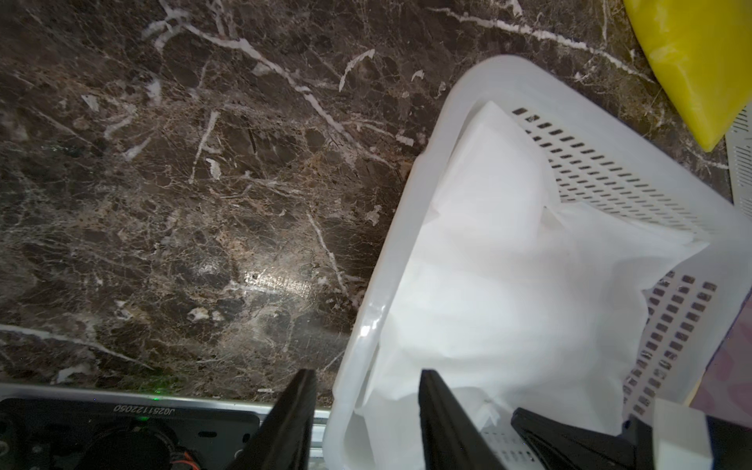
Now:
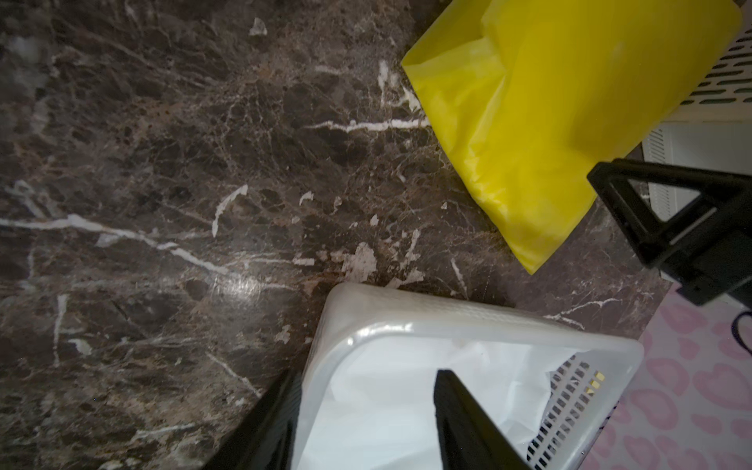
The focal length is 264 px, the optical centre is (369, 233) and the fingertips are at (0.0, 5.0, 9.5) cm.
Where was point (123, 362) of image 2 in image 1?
[240, 197]
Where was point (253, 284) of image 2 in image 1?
[360, 150]
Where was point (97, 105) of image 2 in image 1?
out of view
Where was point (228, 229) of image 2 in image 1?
[351, 87]
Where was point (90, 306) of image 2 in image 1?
[231, 130]
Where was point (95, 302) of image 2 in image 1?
[236, 127]
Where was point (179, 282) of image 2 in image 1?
[303, 129]
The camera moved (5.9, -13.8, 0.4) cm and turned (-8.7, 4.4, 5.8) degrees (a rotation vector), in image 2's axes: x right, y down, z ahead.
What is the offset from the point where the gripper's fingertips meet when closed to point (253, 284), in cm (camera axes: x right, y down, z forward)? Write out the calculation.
In image 1: (360, 150)
Lens distortion: small
Corrected for the turn = (360, 150) rotated by (8.7, -4.4, -5.8) degrees = (327, 105)
Disparity in y = 105 - 284 = -179 px
Pixels from centre = 105 - 233 = -128 px
Depth = (focal length · move down - pixels from centre · move ahead) / disparity = (264 · (-13.8) - (-128) · 0.4) / (-179) = (-3643.2 - (-51.2)) / (-179) = -3592 / (-179) = 20.1 cm
Right of the camera ≈ -8.8 cm
Down from the camera ≈ 3.6 cm
Offset = (right, down, depth) - fingertips = (-8.8, 3.6, 20.1) - (0.0, 5.0, 9.5) = (-8.8, -1.4, 10.6) cm
If I closed now, would that point be between the fingertips? no
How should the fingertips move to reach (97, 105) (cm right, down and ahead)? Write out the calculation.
In image 1: out of view, so can't triangulate
Depth ≈ 14.6 cm
Right of the camera ≈ -15.1 cm
Down from the camera ≈ -6.7 cm
Offset = (right, down, depth) - fingertips = (-15.1, -6.7, 14.6) - (0.0, 5.0, 9.5) = (-15.1, -11.7, 5.1) cm
If I closed now, would that point be between the fingertips? no
